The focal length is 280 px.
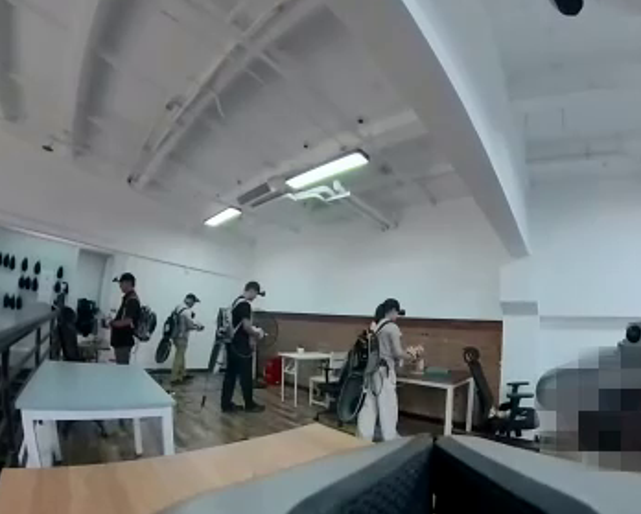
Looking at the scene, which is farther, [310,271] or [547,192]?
[310,271]

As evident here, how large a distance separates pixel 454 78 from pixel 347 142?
2483mm

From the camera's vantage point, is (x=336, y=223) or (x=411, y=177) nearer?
(x=411, y=177)

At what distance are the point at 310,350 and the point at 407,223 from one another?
2710mm

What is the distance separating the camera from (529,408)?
6.341 ft

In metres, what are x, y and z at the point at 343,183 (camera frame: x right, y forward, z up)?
(0.291, 3.962, 1.032)

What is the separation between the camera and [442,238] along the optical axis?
348.3cm

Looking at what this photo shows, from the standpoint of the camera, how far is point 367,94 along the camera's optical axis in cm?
261.5

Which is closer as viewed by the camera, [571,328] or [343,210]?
[571,328]

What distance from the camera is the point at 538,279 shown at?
240.1 centimetres

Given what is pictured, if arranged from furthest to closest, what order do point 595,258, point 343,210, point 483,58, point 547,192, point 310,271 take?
point 310,271, point 343,210, point 547,192, point 595,258, point 483,58

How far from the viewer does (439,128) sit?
1.173m

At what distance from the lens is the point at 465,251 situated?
126.42 inches

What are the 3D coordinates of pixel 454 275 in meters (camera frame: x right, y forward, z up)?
(1.668, 3.242, -0.205)

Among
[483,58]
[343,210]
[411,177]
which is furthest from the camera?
[343,210]

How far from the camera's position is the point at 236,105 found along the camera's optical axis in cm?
317.1

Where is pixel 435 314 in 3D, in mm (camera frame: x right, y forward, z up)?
(1447, 3296, -725)

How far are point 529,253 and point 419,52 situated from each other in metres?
2.471

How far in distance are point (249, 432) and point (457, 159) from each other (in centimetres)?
320.9

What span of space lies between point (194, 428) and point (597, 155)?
5257 millimetres

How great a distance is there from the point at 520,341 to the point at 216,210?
5.881 metres

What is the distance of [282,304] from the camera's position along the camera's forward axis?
5.561 m

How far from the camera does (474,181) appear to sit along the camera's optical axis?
1.484 meters
